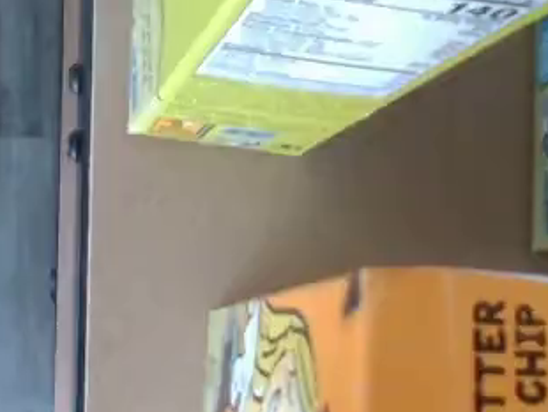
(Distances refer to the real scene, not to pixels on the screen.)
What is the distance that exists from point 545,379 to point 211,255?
152mm

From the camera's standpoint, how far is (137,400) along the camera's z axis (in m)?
0.275

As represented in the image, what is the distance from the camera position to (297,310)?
0.179 m

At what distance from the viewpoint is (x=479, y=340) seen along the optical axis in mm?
142

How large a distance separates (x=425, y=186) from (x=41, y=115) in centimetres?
74.8

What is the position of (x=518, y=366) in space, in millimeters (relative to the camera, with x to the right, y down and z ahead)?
(32, 21, 143)

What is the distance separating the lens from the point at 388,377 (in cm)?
13.9

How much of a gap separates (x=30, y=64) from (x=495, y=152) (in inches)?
30.08

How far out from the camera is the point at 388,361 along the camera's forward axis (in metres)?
0.139

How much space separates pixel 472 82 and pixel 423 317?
17.8cm

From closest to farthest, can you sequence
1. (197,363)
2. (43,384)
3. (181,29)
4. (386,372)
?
1. (386,372)
2. (181,29)
3. (197,363)
4. (43,384)

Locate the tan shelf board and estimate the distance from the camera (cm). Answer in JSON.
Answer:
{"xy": [195, 213], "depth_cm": 28.6}

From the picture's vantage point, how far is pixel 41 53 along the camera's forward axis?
100.6 centimetres

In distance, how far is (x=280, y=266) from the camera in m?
0.290

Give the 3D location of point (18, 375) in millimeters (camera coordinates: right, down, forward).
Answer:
(-234, 156, 959)

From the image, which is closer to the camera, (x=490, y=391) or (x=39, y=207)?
(x=490, y=391)

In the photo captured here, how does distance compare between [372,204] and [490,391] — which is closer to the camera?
[490,391]

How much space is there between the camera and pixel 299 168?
0.294 meters
